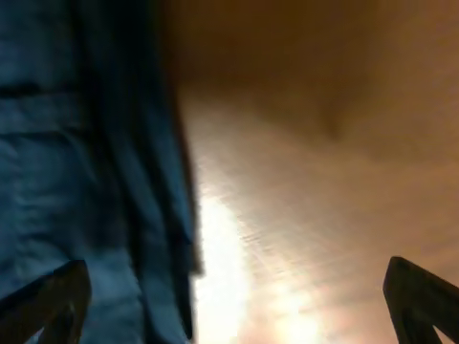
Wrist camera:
Input: Which way is the navy garment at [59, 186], left or right of the gripper jaws?
Output: left
Input: How far past the fingertips, in the pointing direction, is the navy garment, in inches? Digits only.
Output: 1.2
Input: What's the vertical misalignment between the gripper heading and the navy garment, seen in the wrist cam, in inches? Digits only. Use signs: + is down.
Output: -0.7
